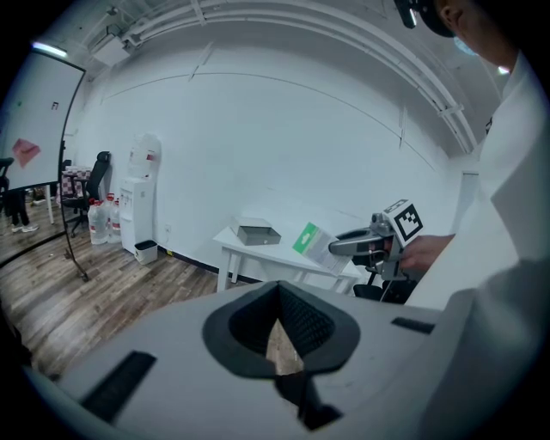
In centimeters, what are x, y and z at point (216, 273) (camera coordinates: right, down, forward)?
(-64.2, 60.0, 129.5)

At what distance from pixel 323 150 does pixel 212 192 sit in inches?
41.57

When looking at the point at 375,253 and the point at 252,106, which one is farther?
the point at 252,106

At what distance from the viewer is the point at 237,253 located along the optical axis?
0.637m

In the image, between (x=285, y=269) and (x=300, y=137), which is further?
(x=285, y=269)

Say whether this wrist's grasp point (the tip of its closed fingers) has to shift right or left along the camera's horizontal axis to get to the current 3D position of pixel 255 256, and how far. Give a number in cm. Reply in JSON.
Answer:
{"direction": "left", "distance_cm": 10.6}

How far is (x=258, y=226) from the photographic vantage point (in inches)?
31.07

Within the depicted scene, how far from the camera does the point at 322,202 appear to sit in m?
1.127

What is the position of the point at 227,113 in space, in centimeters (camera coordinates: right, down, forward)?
(-43.4, -96.1, 93.6)

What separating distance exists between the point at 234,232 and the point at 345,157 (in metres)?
1.135

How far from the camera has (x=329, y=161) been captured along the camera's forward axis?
3.437ft

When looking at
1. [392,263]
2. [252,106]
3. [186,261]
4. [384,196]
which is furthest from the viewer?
[186,261]

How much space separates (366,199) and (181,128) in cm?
195.1

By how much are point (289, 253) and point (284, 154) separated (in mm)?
818

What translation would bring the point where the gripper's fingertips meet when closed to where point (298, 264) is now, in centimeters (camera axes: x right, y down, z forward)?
(11.0, 17.6, 52.4)

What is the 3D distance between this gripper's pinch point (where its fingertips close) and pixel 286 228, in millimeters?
1030

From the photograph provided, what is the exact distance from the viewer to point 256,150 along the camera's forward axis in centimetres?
102.3

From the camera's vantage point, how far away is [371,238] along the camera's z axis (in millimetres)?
221

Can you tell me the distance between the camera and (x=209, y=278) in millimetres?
1194

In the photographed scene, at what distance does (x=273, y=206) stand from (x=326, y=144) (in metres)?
0.735

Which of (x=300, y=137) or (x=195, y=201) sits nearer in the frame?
(x=300, y=137)

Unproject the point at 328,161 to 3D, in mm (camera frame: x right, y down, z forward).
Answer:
(472, -517, 1046)

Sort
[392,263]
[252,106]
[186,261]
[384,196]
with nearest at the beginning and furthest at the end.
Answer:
[392,263]
[252,106]
[384,196]
[186,261]

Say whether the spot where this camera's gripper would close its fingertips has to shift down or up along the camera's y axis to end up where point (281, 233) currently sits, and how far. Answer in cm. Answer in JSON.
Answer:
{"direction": "down", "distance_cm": 5.3}

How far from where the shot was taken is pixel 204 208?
1127mm

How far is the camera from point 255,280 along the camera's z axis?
130.5 cm

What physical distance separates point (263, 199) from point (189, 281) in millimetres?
1064
